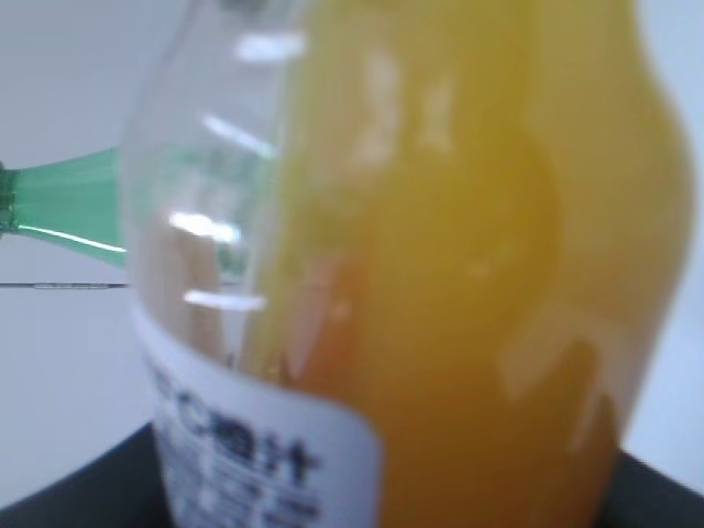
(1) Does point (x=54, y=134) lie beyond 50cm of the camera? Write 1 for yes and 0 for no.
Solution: 0
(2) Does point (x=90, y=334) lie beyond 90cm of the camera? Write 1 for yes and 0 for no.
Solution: 0
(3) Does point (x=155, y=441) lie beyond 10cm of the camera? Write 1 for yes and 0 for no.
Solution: 0
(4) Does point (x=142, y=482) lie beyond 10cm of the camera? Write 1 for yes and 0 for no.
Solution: 0
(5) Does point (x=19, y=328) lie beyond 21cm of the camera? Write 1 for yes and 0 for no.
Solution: 1
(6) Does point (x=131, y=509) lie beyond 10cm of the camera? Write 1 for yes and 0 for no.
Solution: 0
